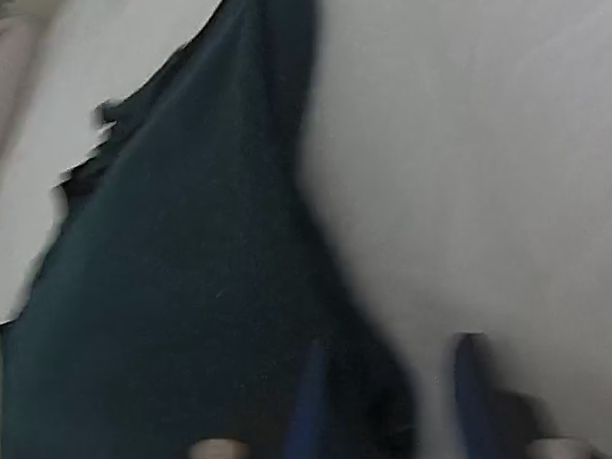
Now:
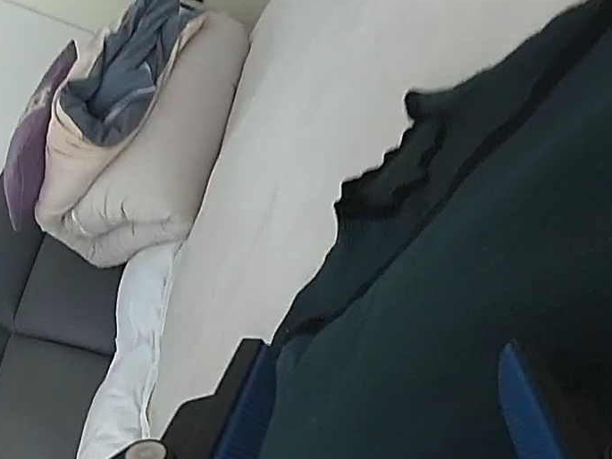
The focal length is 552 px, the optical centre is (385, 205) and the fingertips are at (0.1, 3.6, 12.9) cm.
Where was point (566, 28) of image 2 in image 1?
[171, 62]
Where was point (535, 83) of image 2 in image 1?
[147, 104]
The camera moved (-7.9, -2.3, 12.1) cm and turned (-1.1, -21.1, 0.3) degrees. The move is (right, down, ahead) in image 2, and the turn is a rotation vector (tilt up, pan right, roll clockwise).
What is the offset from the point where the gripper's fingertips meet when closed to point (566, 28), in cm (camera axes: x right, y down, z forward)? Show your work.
Match in image 1: (171, 62)
Lens distortion: too large to triangulate
Depth by eye ≈ 19.3 cm
Right of the camera ≈ 6.8 cm
Down from the camera ≈ -6.7 cm
From the fingertips = (right, down, depth) - fingertips = (6.8, -6.7, 19.3) - (0.1, 3.6, 12.9) = (6.7, -10.3, 6.4) cm
Between the fingers? no
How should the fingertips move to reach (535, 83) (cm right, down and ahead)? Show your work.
Match in image 1: (147, 104)
Lens distortion: too large to triangulate
Depth by eye ≈ 20.4 cm
Right of the camera ≈ 5.8 cm
Down from the camera ≈ -4.7 cm
From the fingertips = (right, down, depth) - fingertips = (5.8, -4.7, 20.4) - (0.1, 3.6, 12.9) = (5.7, -8.3, 7.5) cm
Between the fingers? no
